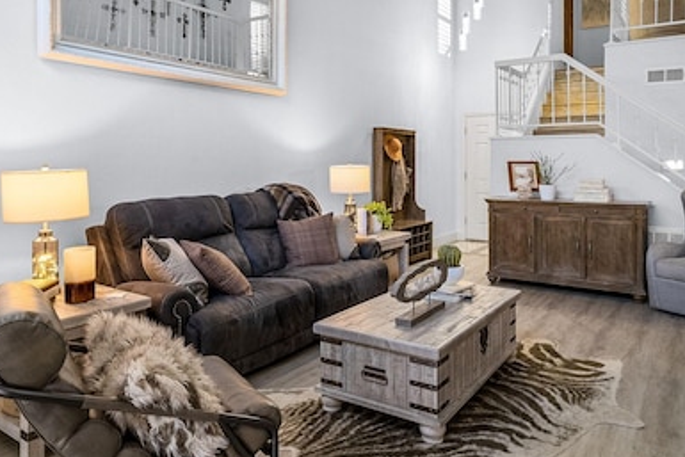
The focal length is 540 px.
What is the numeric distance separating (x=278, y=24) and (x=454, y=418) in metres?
3.49

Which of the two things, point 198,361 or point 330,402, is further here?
point 330,402

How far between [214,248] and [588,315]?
9.84 ft

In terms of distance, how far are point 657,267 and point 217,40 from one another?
395 cm

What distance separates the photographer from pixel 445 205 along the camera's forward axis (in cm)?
782

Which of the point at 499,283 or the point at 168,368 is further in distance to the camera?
the point at 499,283

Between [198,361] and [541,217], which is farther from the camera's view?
[541,217]

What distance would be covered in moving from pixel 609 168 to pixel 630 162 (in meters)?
0.19

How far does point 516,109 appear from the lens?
697 centimetres

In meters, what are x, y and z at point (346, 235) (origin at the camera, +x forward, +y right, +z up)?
(4.42, 0.03, -0.04)

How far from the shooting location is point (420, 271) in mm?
2768

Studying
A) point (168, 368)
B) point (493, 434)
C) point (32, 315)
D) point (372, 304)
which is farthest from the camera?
point (372, 304)

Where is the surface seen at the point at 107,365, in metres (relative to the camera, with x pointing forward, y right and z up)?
(1.64, -0.70, -0.40)

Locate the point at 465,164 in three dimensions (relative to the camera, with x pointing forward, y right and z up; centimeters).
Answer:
(810, 187, 100)

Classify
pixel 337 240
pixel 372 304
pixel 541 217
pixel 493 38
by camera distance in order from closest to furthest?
pixel 372 304 → pixel 337 240 → pixel 541 217 → pixel 493 38

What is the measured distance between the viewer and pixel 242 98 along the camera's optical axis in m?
4.42

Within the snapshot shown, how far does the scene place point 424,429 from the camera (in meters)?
2.47

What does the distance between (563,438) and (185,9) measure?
3.57 m

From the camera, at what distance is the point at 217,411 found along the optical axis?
1656 mm

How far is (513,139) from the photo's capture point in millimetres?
5541

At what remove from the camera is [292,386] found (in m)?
3.09

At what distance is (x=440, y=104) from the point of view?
7.68m

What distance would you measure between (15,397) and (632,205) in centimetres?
482
